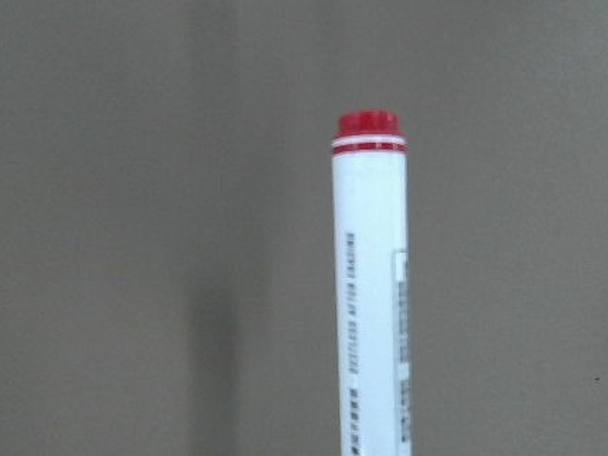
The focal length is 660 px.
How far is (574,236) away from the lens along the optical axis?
0.812 ft

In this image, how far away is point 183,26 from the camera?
0.832 ft

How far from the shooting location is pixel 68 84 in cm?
25.4

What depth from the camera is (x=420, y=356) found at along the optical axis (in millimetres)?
248

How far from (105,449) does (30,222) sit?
0.092 metres

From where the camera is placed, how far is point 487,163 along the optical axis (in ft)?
0.817

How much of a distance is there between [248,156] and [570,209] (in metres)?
0.125

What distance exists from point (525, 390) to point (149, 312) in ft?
0.484

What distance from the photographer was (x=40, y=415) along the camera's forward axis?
25.2 centimetres

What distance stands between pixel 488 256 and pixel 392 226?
0.451 feet

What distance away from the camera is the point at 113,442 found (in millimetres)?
252

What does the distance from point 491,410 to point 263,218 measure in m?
0.115

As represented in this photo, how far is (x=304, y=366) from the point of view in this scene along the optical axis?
0.250 m

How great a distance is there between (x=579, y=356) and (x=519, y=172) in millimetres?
74

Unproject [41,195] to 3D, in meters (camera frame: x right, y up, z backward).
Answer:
(-0.099, 0.012, -0.253)

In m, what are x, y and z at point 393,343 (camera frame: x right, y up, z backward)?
(0.017, -0.022, -0.122)

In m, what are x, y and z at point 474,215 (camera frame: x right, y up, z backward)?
(0.065, 0.005, -0.249)

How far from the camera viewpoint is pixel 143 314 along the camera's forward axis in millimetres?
252
